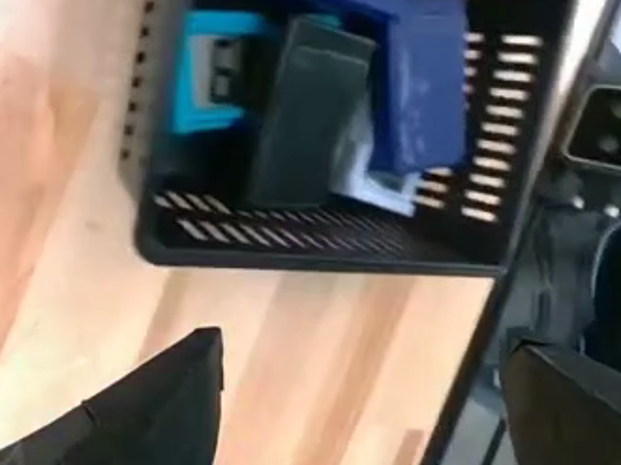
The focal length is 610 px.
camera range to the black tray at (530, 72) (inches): 9.1
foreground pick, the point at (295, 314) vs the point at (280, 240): point at (280, 240)
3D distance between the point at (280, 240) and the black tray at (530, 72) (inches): 4.8
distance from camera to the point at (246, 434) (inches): 9.7
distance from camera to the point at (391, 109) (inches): 8.4
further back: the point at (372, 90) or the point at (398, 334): point at (398, 334)
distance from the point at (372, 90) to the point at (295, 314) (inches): 3.7
